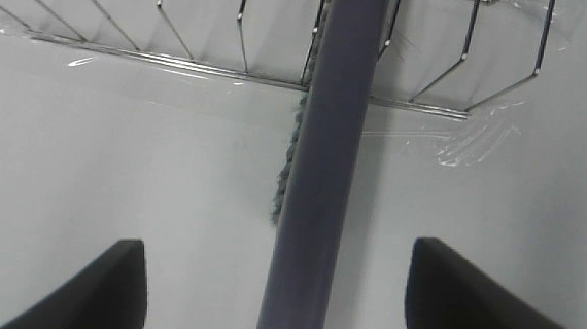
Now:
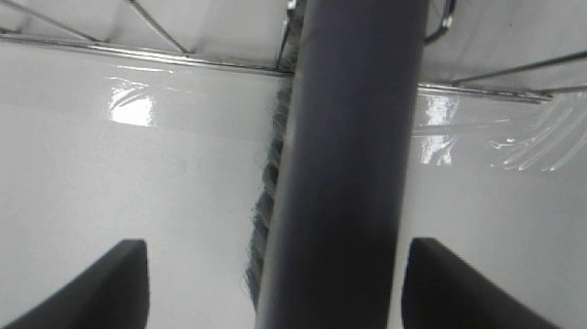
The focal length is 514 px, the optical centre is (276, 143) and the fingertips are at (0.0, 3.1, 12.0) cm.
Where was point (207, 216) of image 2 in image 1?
[248, 178]
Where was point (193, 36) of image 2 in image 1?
[250, 62]
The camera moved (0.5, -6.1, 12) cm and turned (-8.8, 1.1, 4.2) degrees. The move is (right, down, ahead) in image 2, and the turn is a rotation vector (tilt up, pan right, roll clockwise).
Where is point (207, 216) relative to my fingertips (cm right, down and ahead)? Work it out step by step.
Match in image 1: (248, 178)
Lens distortion: small
Without the rotation = (248, 178) rotated by (8.8, -1.1, -4.2) degrees = (238, 101)
Shift in y = 101 − 216 = -115 px
Pixels from centre = 101 − 143 = -42 px
Depth = (focal length × move down − pixels from centre × move ahead) / shift = (514 × (-6.1) − (-42) × 12) / (-115) = (-3135.4 − (-504)) / (-115) = -2631.4 / (-115) = 22.9 cm
Right of the camera = (x − centre x) × depth / focal length = (207 − 276) × 22.9 / 514 = -3.1 cm
Down from the camera = (y − centre y) × depth / focal length = (216 − 143) × 22.9 / 514 = 3.3 cm
From the fingertips = (right, down, depth) − fingertips = (-3.1, 3.3, 22.9) − (0.0, 3.1, 12.0) = (-3.1, 0.2, 10.9) cm
Would closing now pinch that exact spot? no
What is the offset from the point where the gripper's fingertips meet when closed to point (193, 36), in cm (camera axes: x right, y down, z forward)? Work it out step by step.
Match in image 1: (250, 62)
Lens distortion: small
Without the rotation = (250, 62) rotated by (8.8, -1.1, -4.2) degrees = (230, -19)
Shift in y = -19 − 36 = -55 px
Pixels from centre = -19 − 143 = -162 px
Depth = (focal length × move down − pixels from centre × move ahead) / shift = (514 × (-6.1) − (-162) × 12) / (-55) = (-3135.4 − (-1944)) / (-55) = -1191.4 / (-55) = 21.7 cm
Right of the camera = (x − centre x) × depth / focal length = (193 − 276) × 21.7 / 514 = -3.5 cm
Down from the camera = (y − centre y) × depth / focal length = (36 − 143) × 21.7 / 514 = -4.5 cm
From the fingertips = (right, down, depth) − fingertips = (-3.5, -4.5, 21.7) − (0.0, 3.1, 12.0) = (-3.5, -7.6, 9.7) cm
Would closing now pinch that exact spot? no
